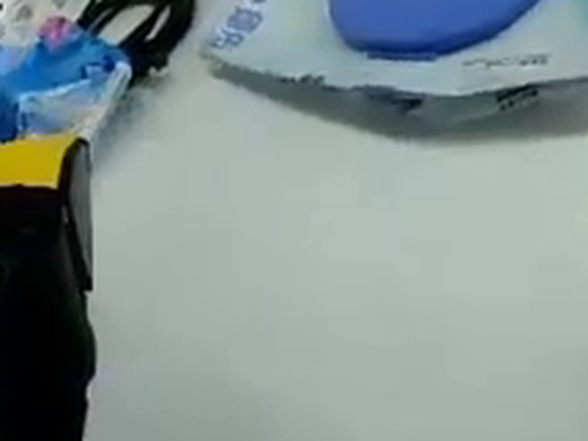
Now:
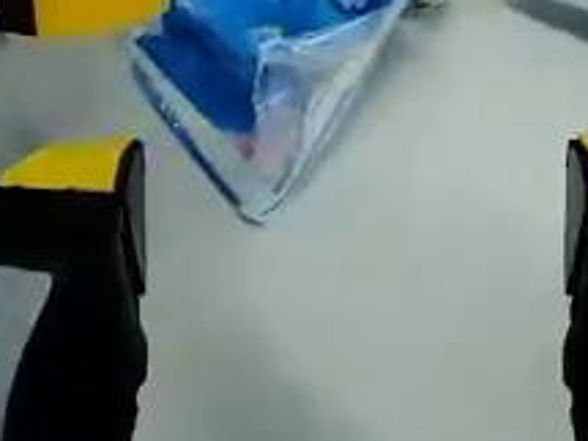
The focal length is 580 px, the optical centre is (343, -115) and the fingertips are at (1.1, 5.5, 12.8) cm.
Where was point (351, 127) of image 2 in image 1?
[94, 171]
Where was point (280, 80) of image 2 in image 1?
[35, 125]
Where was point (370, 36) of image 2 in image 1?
[100, 98]
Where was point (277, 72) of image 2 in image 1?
[32, 118]
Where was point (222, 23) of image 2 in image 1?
[8, 93]
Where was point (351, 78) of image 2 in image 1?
[89, 131]
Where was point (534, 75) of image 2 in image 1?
[219, 121]
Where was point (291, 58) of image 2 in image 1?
[40, 108]
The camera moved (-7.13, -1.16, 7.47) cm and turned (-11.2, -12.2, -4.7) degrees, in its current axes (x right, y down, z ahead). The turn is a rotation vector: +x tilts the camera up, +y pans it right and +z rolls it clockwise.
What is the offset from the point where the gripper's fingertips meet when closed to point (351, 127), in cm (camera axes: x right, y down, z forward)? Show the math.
In image 1: (94, 171)
Lens distortion: too large to triangulate
Depth: about 19.6 cm
Right of the camera: about 0.3 cm
Down from the camera: about 8.7 cm
Offset = (right, down, depth) - fingertips = (0.3, 8.7, 19.6) - (1.1, 5.5, 12.8) = (-0.8, 3.2, 6.8) cm
Between the fingers? no
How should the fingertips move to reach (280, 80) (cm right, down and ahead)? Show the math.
In image 1: (35, 125)
Lens distortion: too large to triangulate
Depth: about 17.7 cm
Right of the camera: about -2.0 cm
Down from the camera: about 6.2 cm
Offset = (right, down, depth) - fingertips = (-2.0, 6.2, 17.7) - (1.1, 5.5, 12.8) = (-3.1, 0.7, 4.9) cm
Between the fingers? no
